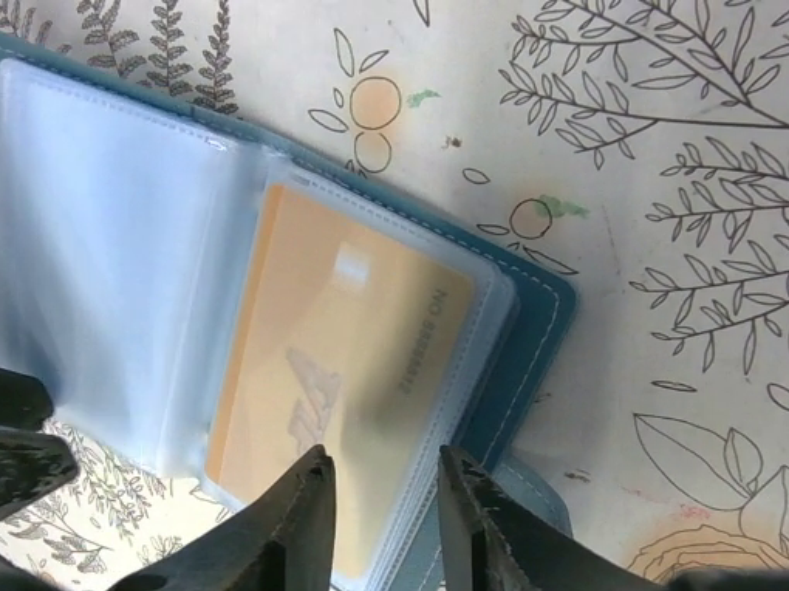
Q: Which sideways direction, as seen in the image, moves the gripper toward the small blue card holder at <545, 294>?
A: Right.
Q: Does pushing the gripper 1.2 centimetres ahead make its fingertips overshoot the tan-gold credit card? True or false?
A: False.
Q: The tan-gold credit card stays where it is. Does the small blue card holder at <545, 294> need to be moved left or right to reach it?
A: Left.
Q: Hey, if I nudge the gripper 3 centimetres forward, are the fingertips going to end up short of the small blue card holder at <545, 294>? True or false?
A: False.
